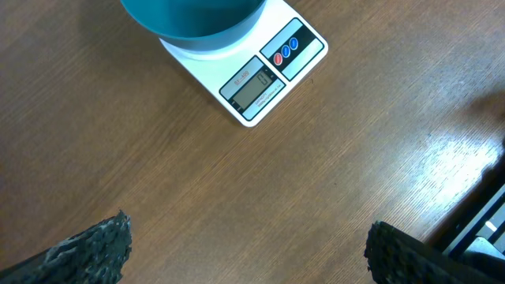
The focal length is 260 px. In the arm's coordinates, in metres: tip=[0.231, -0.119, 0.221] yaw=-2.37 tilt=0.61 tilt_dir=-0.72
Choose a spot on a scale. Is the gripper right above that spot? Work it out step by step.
Scale: at (249, 72)
Going straight down, the gripper lands at: (262, 196)
Error right in the picture ≈ -0.016 m
Error up in the picture ≈ 0.155 m
Picture right, in the arm's axes = (cos(yaw), sin(yaw)) = (cos(-2.37), sin(-2.37)) = (-0.717, -0.697)
Picture up, in the arm's axes = (-sin(yaw), cos(yaw)) = (0.697, -0.717)
Move = error right × picture right + error up × picture up = -0.016 × (-0.717, -0.697) + 0.155 × (0.697, -0.717) = (0.120, -0.100) m
Goal = tip + move = (0.231, -0.119) + (0.120, -0.100) = (0.351, -0.219) m
Distance to move = √(0.120² + (-0.100)²) = 0.156 m
Lined up (within 0.02 m)? 0.156 ≥ 0.02, so no
